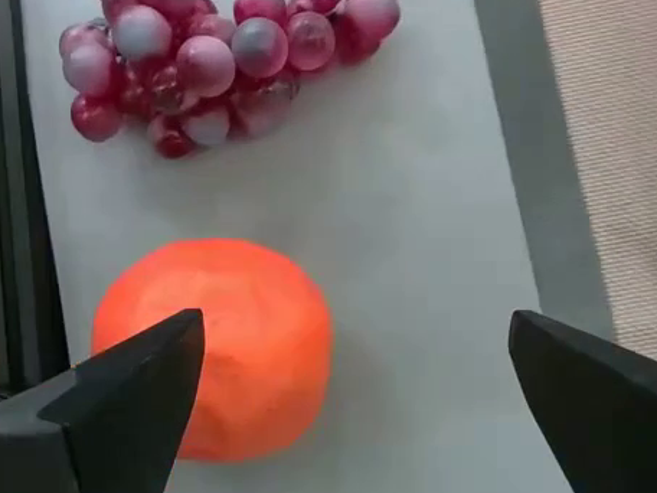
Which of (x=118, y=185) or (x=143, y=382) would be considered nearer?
(x=143, y=382)

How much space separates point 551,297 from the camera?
6.87 inches

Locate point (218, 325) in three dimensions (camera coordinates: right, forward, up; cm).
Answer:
(-2.8, 11.6, -2.0)

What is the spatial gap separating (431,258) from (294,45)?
9.1 centimetres

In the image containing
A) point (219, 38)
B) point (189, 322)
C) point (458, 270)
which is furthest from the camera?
point (458, 270)

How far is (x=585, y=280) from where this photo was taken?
0.174 m

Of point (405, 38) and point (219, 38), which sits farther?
point (405, 38)

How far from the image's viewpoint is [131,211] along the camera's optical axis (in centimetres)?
18.7

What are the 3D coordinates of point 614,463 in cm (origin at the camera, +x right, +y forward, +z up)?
(4.6, 7.6, -3.5)

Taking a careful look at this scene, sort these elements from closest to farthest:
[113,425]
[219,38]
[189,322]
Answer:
[113,425]
[189,322]
[219,38]

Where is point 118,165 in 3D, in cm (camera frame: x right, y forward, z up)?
(-8.6, 18.9, 3.3)

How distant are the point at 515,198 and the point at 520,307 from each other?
41mm

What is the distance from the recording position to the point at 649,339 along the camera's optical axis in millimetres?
171

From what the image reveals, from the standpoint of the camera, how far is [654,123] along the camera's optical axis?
7.00 inches

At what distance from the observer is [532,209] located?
17.8cm

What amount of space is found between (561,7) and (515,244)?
95 mm

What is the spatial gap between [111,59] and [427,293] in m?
0.139

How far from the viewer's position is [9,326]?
0.174m

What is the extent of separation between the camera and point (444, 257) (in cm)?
17.8

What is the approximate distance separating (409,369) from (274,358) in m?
0.074

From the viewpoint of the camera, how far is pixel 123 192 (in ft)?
0.617

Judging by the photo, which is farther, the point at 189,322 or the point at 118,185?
the point at 118,185

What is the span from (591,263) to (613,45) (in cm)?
8.4
